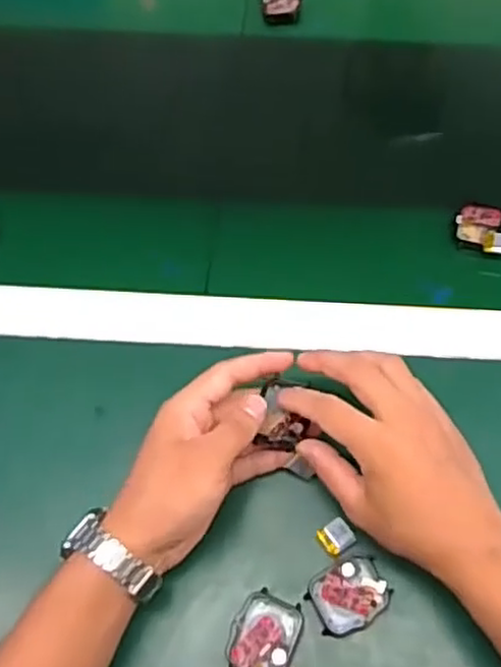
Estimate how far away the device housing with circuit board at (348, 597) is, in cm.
43.6
